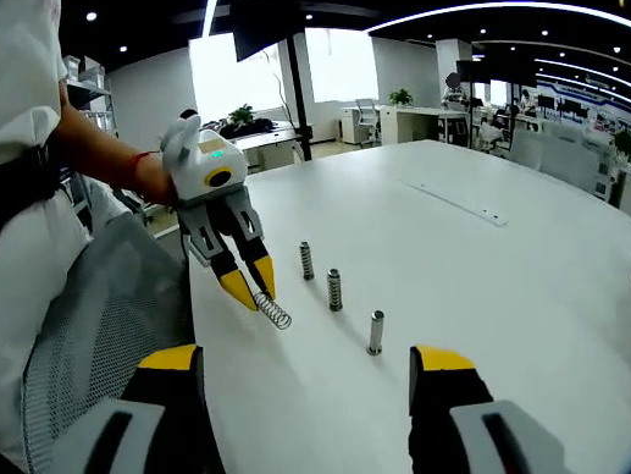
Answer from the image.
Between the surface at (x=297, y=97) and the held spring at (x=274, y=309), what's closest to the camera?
The held spring at (x=274, y=309).

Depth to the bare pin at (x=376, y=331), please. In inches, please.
9.3 inches.

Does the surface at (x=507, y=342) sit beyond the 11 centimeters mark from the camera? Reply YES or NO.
YES.

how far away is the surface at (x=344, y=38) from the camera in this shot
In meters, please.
4.222 meters.

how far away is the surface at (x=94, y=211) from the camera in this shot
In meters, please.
0.769 meters.

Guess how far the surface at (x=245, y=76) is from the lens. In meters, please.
3.870 meters.

